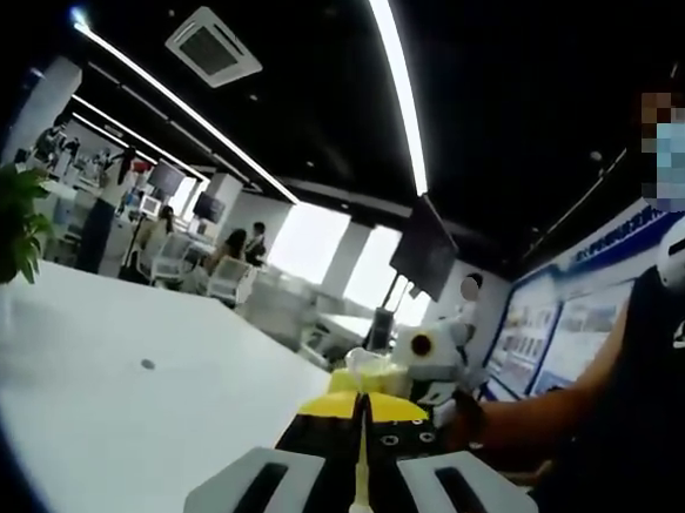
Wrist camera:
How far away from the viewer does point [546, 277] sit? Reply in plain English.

Judging by eye, point [546, 277] is 251 centimeters from the camera.

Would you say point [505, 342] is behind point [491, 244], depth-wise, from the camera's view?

Nope

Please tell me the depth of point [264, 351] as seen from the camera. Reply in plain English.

Judging by eye, point [264, 351] is 91 centimeters from the camera.

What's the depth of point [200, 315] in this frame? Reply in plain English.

Relative to the camera, point [200, 315] sits at a depth of 92 centimeters.

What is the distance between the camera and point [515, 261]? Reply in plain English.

From the viewpoint of this photo, point [515, 261] is 362 centimeters away.

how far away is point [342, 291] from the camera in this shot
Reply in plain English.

The distance between the lens and point [342, 291] is 532 centimeters.

